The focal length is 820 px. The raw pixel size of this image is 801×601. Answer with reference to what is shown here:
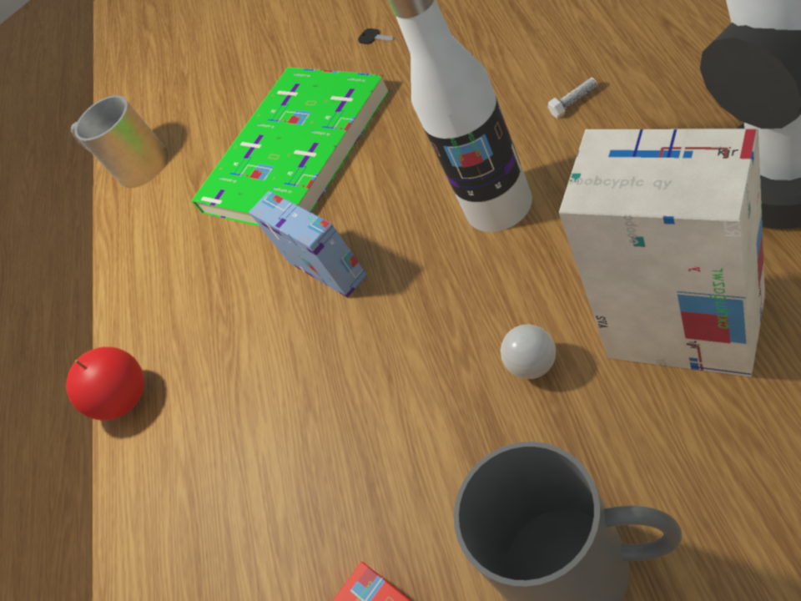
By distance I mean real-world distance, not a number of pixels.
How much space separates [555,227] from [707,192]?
245mm

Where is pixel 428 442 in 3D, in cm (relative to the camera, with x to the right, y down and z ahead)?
(2.1, 10.6, 61.0)

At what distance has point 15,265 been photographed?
2.369m

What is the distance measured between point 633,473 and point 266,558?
27.2 centimetres

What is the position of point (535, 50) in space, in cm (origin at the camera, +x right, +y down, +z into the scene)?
(13.4, -24.8, 81.3)

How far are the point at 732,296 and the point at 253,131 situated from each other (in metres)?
0.557

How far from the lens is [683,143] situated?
0.462 m

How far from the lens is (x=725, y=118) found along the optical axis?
678 mm

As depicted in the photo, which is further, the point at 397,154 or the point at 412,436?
the point at 397,154

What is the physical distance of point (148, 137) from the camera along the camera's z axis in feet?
2.988

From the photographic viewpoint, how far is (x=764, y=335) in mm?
562

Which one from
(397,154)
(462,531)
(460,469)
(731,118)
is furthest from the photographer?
(397,154)

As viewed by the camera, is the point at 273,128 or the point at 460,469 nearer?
the point at 460,469

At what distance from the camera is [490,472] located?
1.569ft

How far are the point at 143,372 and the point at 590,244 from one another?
458 millimetres

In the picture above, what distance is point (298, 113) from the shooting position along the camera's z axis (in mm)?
862

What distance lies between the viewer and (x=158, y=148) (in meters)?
0.925
